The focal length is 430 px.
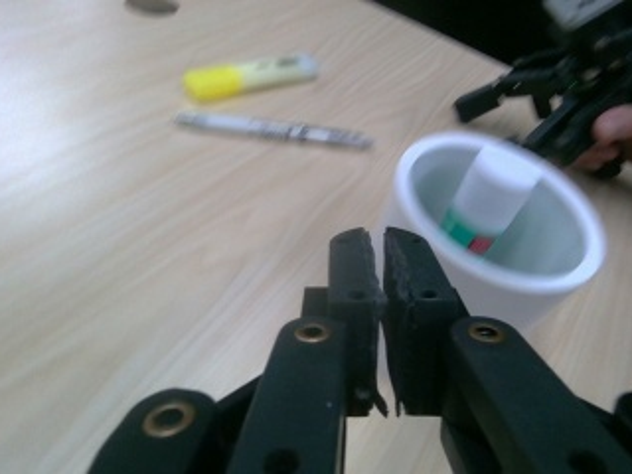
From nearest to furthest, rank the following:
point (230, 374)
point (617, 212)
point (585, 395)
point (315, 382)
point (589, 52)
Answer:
point (315, 382) < point (230, 374) < point (585, 395) < point (589, 52) < point (617, 212)

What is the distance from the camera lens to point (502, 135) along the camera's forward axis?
0.40 metres

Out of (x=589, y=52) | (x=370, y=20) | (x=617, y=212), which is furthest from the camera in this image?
(x=370, y=20)

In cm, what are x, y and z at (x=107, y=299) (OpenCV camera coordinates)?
(-10.1, 3.0, 21.2)

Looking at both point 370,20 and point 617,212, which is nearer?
point 617,212

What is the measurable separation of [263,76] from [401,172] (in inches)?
8.96

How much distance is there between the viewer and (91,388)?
0.18 m

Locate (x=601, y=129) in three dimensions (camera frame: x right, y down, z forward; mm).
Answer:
(206, -78, 299)

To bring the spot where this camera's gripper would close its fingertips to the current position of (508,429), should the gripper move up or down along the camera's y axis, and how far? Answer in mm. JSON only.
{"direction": "down", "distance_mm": 17}

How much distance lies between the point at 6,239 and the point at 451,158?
8.84 inches

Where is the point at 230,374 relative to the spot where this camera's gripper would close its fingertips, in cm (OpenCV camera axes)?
(-5.5, 5.7, 8.8)

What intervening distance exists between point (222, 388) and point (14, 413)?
80mm

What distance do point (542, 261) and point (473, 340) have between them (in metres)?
0.14

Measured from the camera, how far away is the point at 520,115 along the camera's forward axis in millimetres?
427

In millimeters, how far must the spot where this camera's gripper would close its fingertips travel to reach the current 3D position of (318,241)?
152

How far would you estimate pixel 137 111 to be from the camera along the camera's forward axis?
311mm

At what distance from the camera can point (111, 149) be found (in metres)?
0.28

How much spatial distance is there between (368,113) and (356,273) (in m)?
0.31

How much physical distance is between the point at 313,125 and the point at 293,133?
0.105ft

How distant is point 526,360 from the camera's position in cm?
6.3

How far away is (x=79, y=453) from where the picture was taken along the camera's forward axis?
16.8 centimetres

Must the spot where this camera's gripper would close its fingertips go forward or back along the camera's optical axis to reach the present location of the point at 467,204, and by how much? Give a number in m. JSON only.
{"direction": "forward", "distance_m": 0.061}

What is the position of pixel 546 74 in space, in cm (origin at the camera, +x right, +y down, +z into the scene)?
(18.9, -13.4, 34.2)

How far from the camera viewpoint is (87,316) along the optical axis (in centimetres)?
20.5

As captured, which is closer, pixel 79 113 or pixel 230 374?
pixel 230 374

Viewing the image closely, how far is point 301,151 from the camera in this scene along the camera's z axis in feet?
1.04

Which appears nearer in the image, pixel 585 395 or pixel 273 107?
pixel 585 395
